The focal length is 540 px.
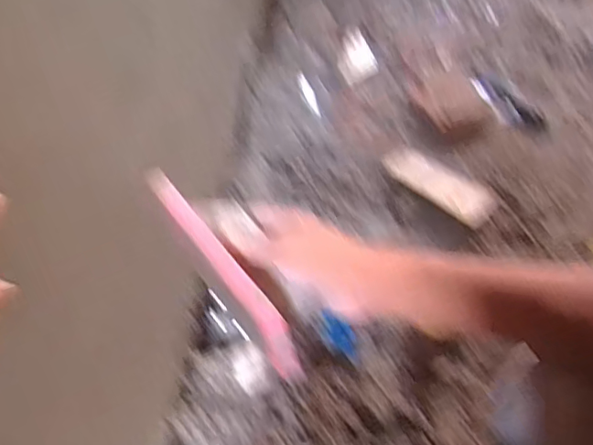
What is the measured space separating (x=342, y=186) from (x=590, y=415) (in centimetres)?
66.2

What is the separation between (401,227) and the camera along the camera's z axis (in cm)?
92.4

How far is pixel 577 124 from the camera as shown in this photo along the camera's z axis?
0.980m

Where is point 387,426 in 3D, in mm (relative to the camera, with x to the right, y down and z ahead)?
(133, 291, 768)

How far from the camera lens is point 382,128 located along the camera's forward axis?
3.396 ft

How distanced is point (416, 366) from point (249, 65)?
642 millimetres

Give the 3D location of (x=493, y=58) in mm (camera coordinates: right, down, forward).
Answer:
(410, -340, 1084)

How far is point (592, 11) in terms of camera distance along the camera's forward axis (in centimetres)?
113.3

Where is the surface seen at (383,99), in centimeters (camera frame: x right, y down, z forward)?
(17.8, -24.7, 106.7)

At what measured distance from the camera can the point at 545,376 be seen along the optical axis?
1.226 feet

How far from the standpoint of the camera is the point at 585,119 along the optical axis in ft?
3.216

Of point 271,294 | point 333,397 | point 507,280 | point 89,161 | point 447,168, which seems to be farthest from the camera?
point 447,168

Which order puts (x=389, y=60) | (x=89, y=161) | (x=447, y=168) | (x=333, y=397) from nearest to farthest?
(x=89, y=161) < (x=333, y=397) < (x=447, y=168) < (x=389, y=60)

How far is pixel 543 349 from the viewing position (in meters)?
0.370

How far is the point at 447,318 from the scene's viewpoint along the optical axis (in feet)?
1.258

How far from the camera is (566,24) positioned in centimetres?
111.0

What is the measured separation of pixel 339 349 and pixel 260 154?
0.393 m

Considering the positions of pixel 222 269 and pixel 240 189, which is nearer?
pixel 222 269

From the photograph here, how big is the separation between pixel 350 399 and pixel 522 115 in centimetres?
61.1

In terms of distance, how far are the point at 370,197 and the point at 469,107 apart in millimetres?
260

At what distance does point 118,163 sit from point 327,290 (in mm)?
358

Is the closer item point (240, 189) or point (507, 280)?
point (507, 280)

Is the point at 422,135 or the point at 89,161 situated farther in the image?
the point at 422,135
